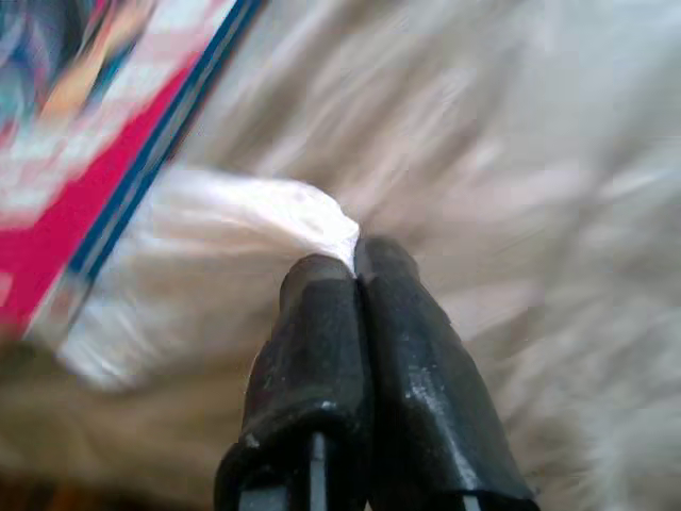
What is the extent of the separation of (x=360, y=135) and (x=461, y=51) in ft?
0.132

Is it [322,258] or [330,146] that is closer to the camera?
[322,258]

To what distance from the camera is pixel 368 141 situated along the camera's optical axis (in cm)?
12.3

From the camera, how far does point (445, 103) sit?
12.4 centimetres

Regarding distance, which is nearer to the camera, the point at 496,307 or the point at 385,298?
the point at 385,298

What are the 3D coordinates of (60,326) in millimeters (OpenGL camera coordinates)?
(-80, -21, -123)

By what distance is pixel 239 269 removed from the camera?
0.109 meters

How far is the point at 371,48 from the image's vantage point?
129 millimetres

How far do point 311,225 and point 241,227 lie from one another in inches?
0.70

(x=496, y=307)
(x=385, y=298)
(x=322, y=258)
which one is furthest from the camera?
(x=496, y=307)

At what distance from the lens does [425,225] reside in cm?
11.9

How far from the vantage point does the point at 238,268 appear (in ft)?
0.357

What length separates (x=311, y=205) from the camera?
11.0 centimetres

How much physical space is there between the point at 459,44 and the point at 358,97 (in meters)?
0.035

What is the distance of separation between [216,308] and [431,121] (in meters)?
0.080

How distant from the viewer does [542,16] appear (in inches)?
5.02

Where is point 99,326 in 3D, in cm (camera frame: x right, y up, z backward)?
(-6.9, -2.1, -12.3)
